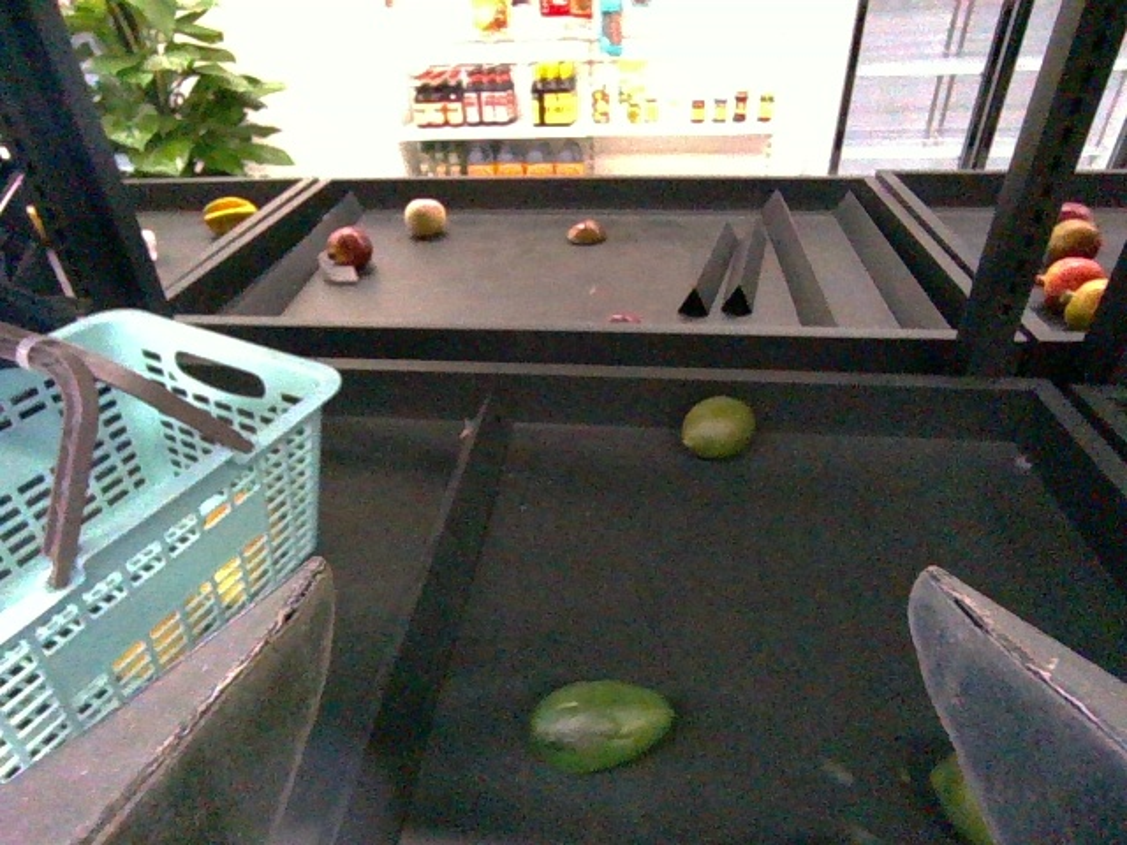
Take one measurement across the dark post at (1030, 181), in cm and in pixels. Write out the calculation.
Physical size ≈ 5.7 cm
Edges: (1007, 174), (1065, 194)
Size in pixels = √((1065 - 1007)² + (194 - 174)²) = 61 px
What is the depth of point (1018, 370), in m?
0.832
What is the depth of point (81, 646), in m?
0.391
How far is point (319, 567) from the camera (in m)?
0.096
